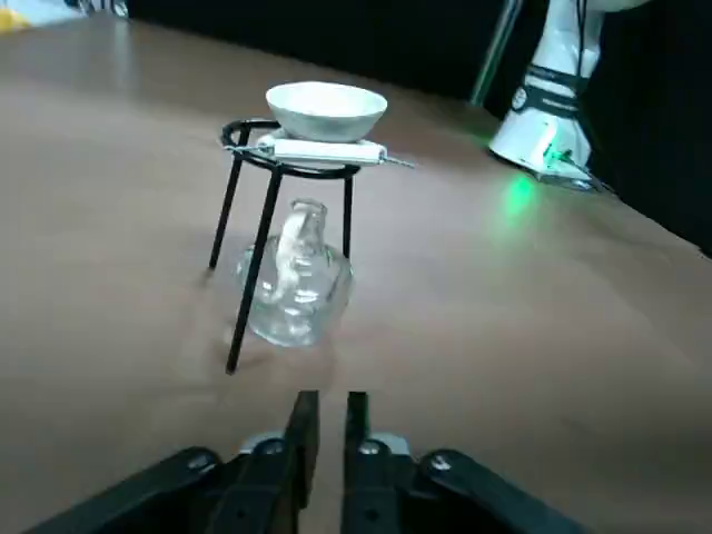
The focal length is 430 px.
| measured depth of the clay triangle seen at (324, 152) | 22.5cm |
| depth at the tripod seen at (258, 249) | 23.3cm |
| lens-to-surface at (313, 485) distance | 21.3cm |
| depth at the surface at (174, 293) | 30.5cm |
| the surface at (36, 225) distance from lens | 33.0cm |
